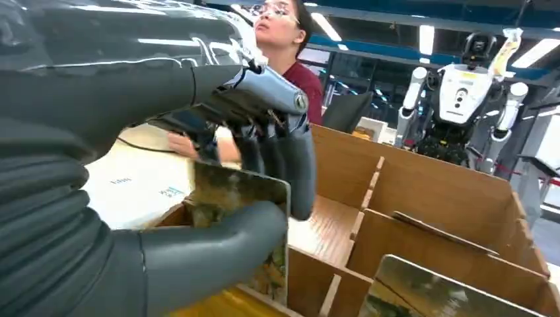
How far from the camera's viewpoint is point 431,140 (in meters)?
1.82

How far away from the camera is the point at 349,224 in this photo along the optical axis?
22.7cm

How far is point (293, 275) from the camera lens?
14.5 cm

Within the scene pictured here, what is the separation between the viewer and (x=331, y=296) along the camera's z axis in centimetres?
12.3

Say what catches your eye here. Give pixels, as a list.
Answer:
- card (255,190)

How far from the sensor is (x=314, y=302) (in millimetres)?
142

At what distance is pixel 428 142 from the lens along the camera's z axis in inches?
71.78
